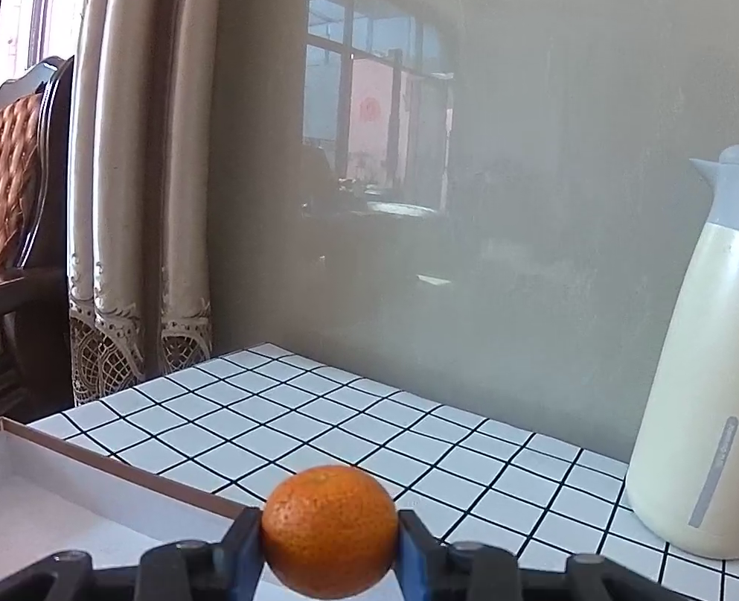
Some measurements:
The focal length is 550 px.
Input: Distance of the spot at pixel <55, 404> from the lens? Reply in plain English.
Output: Relative to the camera, the spot at pixel <55, 404> sits at a depth of 722 mm.
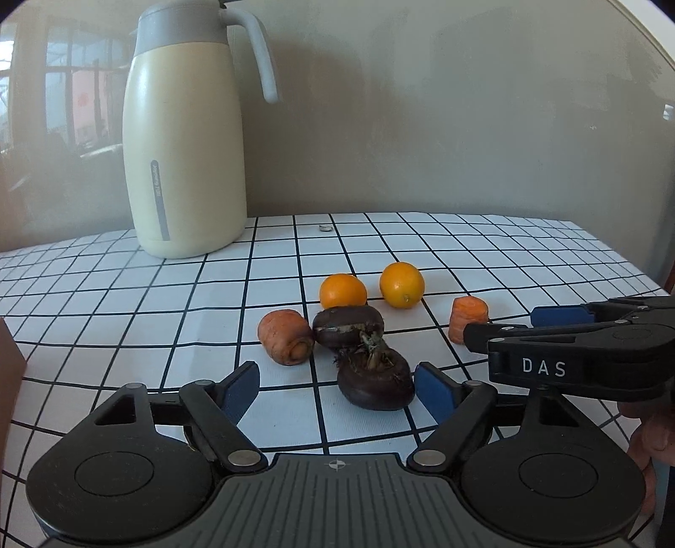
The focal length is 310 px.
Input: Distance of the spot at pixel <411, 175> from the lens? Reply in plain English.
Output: Relative to the camera, the spot at pixel <411, 175> sits at a depth of 423 mm.
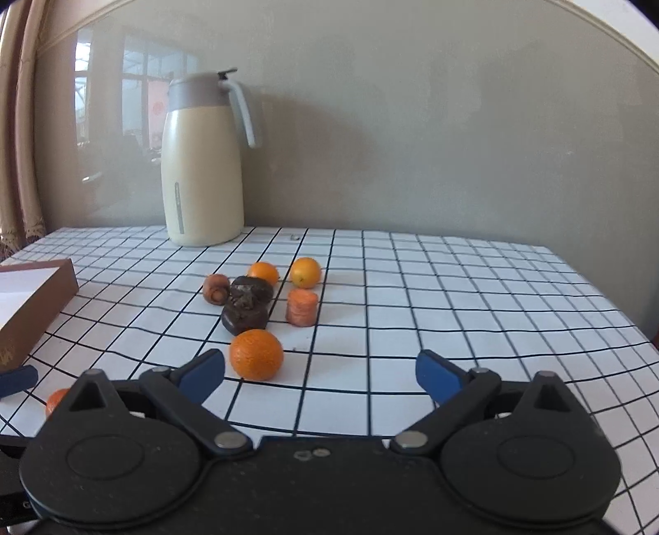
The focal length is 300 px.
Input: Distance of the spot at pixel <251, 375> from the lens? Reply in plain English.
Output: Relative to the camera, the spot at pixel <251, 375> sits at a depth of 208 mm.
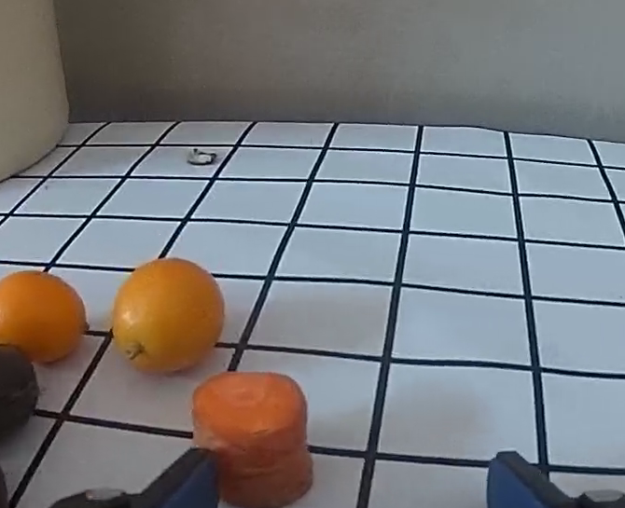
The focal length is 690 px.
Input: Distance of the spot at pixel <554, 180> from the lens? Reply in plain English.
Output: Relative to the camera, the spot at pixel <554, 180> sits at a depth of 322 mm.
